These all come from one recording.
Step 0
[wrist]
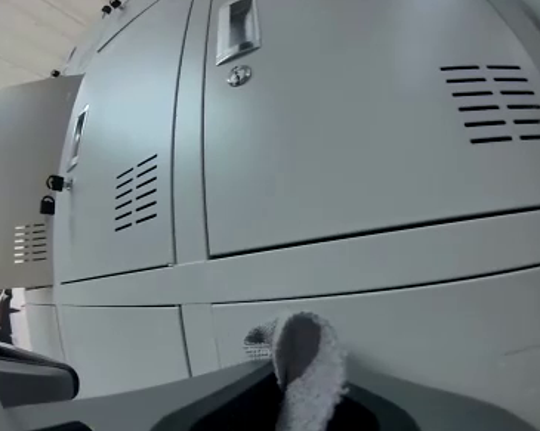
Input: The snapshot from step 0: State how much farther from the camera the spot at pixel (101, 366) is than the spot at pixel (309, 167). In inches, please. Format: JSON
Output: {"answer_in": 2.2}
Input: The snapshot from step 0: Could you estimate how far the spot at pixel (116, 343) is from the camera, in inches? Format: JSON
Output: {"answer_in": 7.0}
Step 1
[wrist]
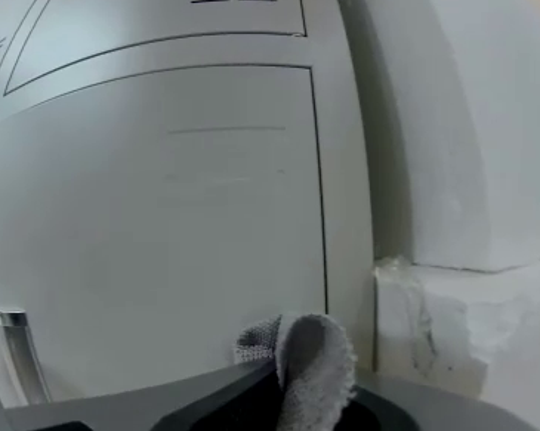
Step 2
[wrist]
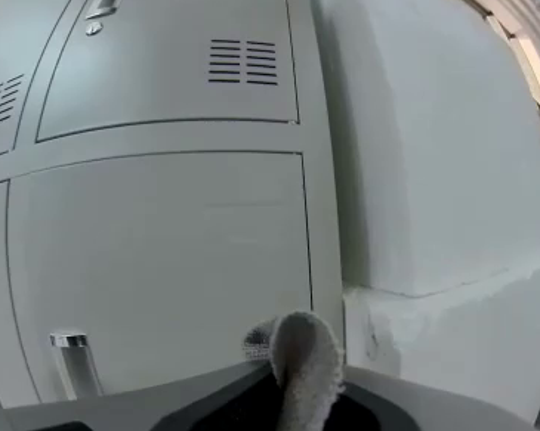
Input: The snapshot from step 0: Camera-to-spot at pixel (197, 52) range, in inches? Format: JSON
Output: {"answer_in": 7.9}
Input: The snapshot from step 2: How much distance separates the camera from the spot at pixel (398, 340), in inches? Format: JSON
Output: {"answer_in": 4.9}
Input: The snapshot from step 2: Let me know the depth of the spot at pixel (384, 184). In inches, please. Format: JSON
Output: {"answer_in": 7.1}
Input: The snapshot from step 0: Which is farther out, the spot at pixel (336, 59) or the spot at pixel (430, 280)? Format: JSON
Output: {"answer": "spot at pixel (336, 59)"}
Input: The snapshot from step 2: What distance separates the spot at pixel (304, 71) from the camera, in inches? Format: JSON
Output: {"answer_in": 8.5}
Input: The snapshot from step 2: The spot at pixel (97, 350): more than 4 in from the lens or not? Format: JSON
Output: {"answer": true}
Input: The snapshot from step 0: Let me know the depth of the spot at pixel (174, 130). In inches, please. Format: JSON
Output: {"answer_in": 7.4}
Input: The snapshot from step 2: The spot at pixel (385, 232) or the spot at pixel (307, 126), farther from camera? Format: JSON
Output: {"answer": "spot at pixel (307, 126)"}
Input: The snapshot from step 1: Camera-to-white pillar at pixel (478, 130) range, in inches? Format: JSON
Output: {"answer_in": 3.3}
